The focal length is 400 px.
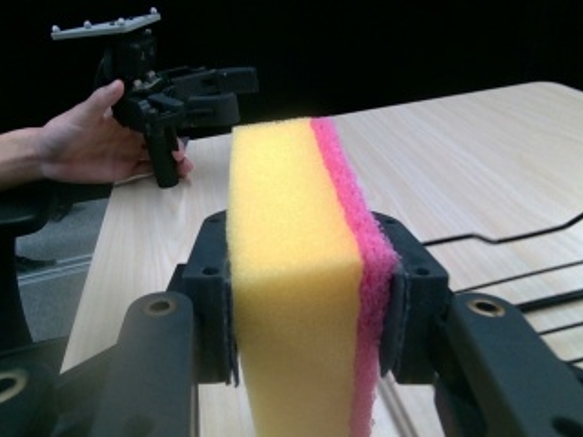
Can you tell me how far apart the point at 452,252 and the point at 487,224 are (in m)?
0.046

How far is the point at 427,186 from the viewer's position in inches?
14.76

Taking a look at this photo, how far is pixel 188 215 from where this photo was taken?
1.192ft

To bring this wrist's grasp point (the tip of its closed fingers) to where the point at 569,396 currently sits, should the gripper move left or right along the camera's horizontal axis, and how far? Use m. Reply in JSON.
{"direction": "right", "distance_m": 0.033}

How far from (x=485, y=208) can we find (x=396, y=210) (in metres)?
0.072

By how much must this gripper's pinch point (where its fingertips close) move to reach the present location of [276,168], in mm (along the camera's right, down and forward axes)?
(-4, -17, -28)

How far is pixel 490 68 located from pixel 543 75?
14.0 cm

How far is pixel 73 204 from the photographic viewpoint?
160.1 centimetres

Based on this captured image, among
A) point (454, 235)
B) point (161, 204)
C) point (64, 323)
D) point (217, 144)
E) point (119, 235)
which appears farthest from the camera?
point (64, 323)

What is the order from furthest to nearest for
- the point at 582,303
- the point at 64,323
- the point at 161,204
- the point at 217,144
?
the point at 64,323
the point at 217,144
the point at 161,204
the point at 582,303

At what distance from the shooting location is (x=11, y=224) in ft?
1.193

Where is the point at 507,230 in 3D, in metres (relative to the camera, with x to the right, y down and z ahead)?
(0.165, 0.009, 0.316)

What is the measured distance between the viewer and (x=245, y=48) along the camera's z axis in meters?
0.832

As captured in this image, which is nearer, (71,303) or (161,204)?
(161,204)

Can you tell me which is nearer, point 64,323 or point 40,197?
point 40,197

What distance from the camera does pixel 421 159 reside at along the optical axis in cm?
41.8

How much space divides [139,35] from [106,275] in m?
0.215

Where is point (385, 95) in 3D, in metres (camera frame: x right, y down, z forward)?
(0.219, -0.290, 0.949)

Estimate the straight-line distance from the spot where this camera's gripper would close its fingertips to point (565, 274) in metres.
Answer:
0.246

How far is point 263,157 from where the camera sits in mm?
89

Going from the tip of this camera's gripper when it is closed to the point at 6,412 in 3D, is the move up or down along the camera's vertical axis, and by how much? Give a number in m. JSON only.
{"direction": "down", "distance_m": 0.018}

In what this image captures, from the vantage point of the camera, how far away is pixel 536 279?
0.273 metres

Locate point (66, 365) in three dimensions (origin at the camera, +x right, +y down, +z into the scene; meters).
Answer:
(-0.142, 0.093, 0.239)

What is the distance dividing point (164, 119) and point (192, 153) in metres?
0.165

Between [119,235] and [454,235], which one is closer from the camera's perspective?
[454,235]

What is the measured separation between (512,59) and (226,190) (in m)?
0.869

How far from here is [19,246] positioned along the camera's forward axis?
4.569ft
